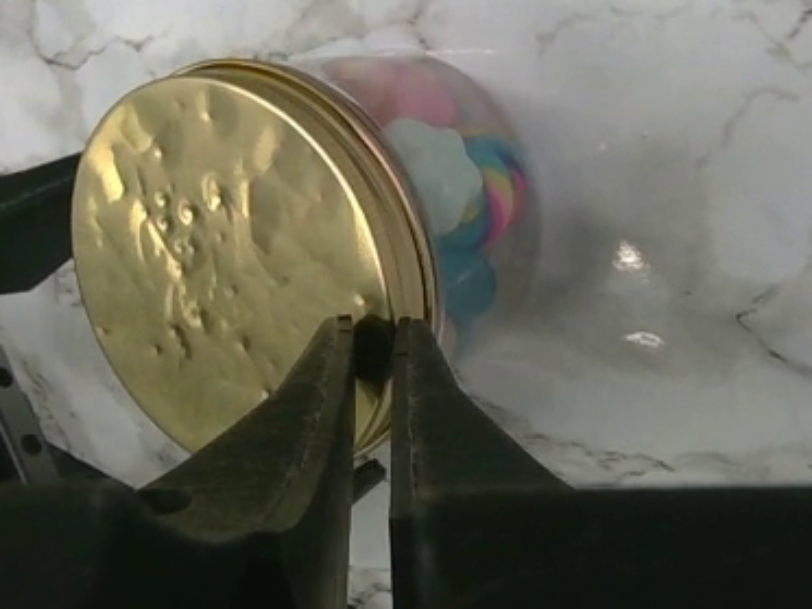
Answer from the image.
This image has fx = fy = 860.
In the left-right direction, the lid at pixel (241, 215) is displaced from the claw by 2.5 cm left.
The along-axis distance from the fingertips to the lid at pixel (241, 215) works out to 2.2 cm.
